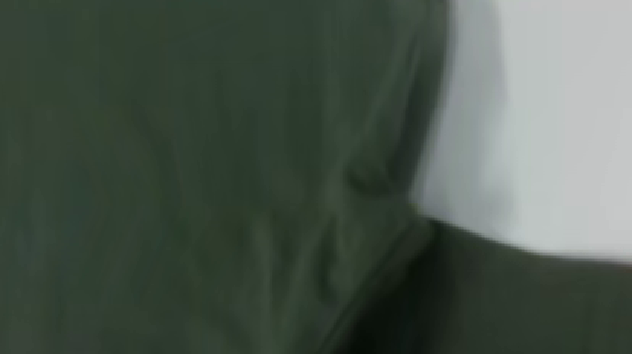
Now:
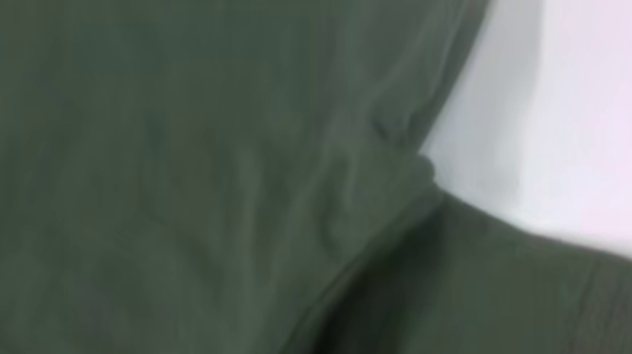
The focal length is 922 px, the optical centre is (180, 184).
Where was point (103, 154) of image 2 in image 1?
[135, 253]
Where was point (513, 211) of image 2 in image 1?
[511, 228]
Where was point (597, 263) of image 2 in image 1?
[593, 267]
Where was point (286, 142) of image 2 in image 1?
[291, 209]
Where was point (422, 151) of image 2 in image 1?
[414, 188]
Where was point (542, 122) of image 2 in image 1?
[519, 143]
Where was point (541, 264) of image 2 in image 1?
[541, 278]
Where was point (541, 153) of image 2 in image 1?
[523, 172]
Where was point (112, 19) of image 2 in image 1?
[124, 128]
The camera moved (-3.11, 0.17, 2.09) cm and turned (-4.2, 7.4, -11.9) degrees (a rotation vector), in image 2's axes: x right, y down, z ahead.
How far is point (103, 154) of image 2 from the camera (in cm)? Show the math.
In image 1: (135, 253)
Lens distortion: small
Corrected for the turn = (135, 253) rotated by (4.2, -7.4, 11.9) degrees = (9, 163)
Parallax in x = 9 - 103 = -94 px
Pixels from centre = 9 - 180 = -171 px
Depth = (focal length * move right - pixels from centre * move ahead) / parallax = (922 * (-3.11) - (-171) * 2.09) / (-94) = (-2867.42 - (-357.39)) / (-94) = -2510.03 / (-94) = 26.7 cm
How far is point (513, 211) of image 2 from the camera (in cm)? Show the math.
In image 1: (511, 228)
Lens distortion: small
Corrected for the turn = (511, 228) rotated by (4.2, -7.4, 11.9) degrees = (373, 213)
Parallax in x = 373 - 513 = -140 px
Pixels from centre = 373 - 180 = 193 px
Depth = (focal length * move right - pixels from centre * move ahead) / parallax = (922 * (-3.11) - 193 * 2.09) / (-140) = (-2867.42 - 403.37) / (-140) = -3270.79 / (-140) = 23.4 cm
